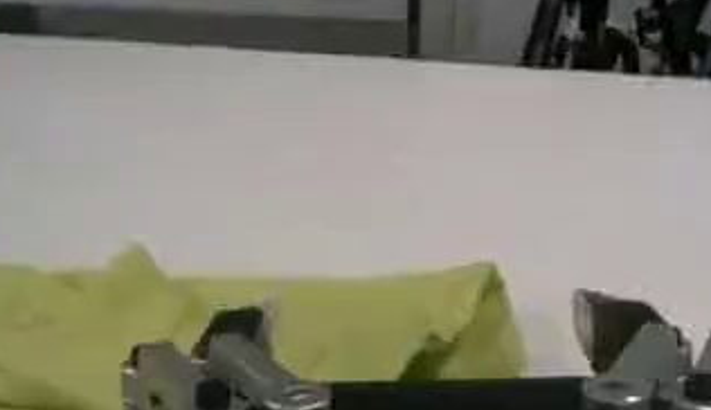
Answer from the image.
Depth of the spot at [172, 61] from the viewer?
Roughly 64.0 cm.
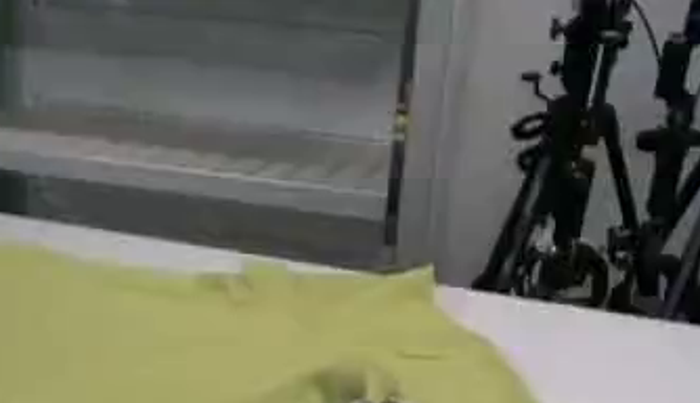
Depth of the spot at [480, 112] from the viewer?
Roughly 146.5 cm.
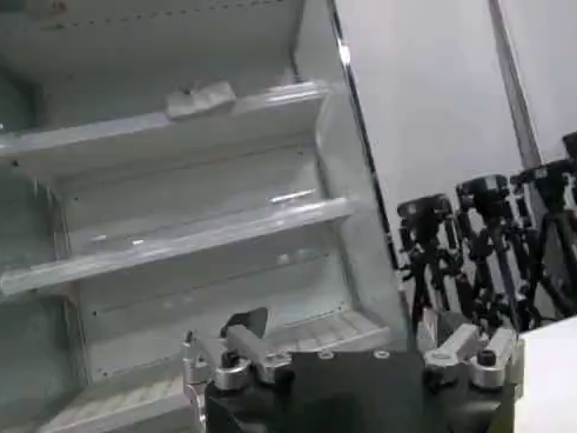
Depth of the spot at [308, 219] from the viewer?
Roughly 105.0 cm.
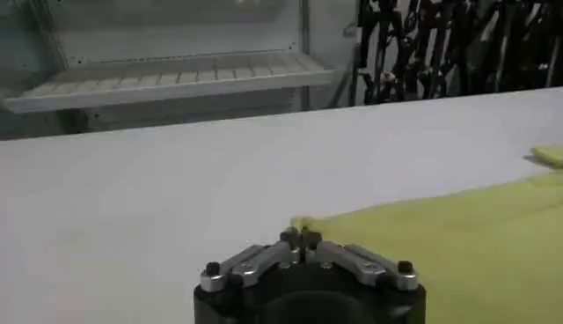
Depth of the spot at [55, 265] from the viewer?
Roughly 20.9 cm.
